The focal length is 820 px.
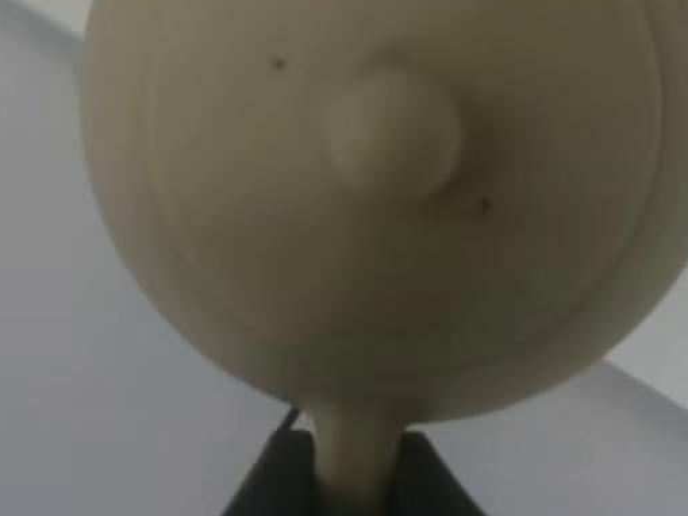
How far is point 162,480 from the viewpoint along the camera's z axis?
354mm

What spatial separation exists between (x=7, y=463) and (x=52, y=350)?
1.98 inches

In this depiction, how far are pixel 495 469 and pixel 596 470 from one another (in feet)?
0.128

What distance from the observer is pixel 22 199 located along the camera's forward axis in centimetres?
32.8

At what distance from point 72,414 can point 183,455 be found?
5.0 centimetres

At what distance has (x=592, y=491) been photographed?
0.326 m

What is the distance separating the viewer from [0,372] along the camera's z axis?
334 mm

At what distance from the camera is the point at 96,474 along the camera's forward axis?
34.8 cm

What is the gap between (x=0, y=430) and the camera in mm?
337

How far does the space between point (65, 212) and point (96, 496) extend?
4.73 inches

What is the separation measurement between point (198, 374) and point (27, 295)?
0.256 ft

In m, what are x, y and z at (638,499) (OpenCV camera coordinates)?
(0.114, 0.093, 0.326)

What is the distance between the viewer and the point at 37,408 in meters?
0.338

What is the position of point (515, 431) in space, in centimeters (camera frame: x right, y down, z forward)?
(6.7, 6.8, 32.4)

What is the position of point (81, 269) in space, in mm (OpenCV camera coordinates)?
(-109, 5, 340)

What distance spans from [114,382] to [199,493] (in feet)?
0.199

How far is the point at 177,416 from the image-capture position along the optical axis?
0.356 m

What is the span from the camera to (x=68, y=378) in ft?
1.114
